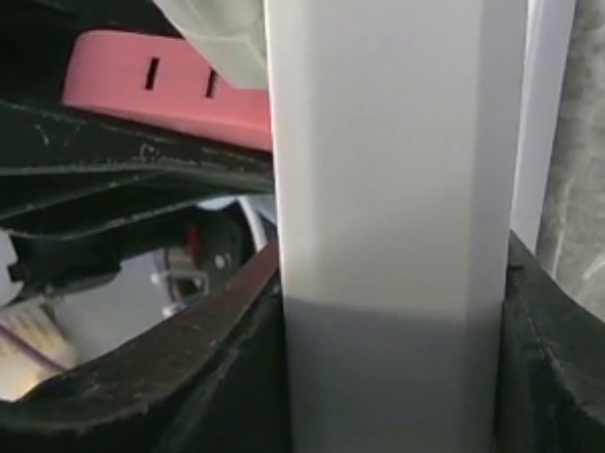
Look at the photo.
the spot at x=47, y=310 z distance from camera: 39.7 inches
sensor-to-spot at x=241, y=100 distance: 6.6 inches
the spot at x=19, y=441 depth: 1.9 inches
camera range to the spot at x=504, y=160: 3.7 inches
depth reading for the spot at x=377, y=421: 4.6 inches
the spot at x=35, y=142 depth estimate: 6.7 inches
the spot at x=253, y=219 depth (from camera): 22.8 inches
